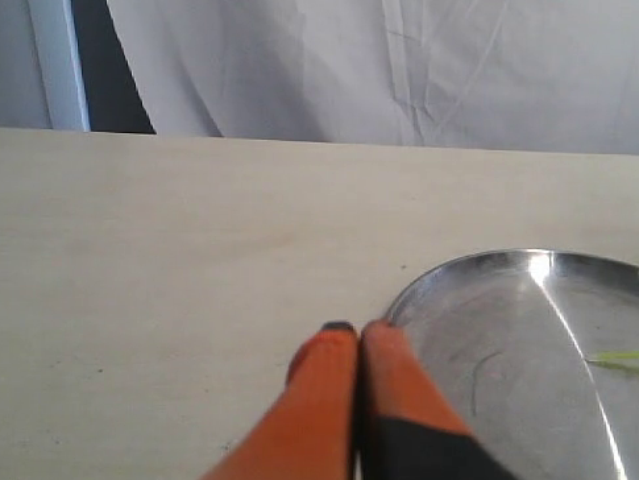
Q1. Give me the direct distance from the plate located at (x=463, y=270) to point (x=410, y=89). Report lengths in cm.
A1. 40.3 centimeters

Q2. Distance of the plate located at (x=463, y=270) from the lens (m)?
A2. 0.465 meters

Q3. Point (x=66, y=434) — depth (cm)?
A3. 35.8 centimeters

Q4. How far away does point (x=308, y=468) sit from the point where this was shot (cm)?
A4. 7.3 centimeters

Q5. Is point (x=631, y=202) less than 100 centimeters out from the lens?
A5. yes

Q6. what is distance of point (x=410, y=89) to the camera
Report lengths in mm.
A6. 807 millimeters

